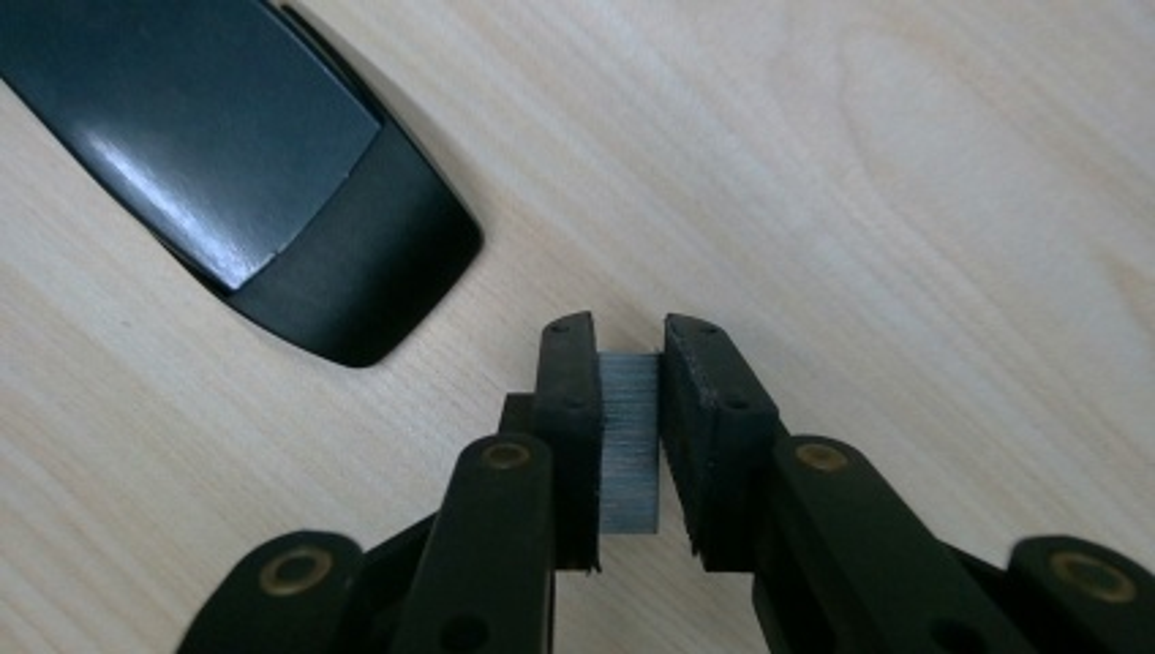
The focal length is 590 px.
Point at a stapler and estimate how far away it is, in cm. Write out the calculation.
Pixel: (257, 164)
Opposite edges: (147, 225), (328, 44)
Apparent size = sqrt((328 - 147)^2 + (225 - 44)^2) = 256 px
Real size: about 4.8 cm
Distance from the camera = focal length * real size / apparent size = 590 * 4.8 / 256 = 11.1 cm
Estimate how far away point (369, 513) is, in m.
0.127
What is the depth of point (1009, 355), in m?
0.121
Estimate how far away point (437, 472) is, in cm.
12.6
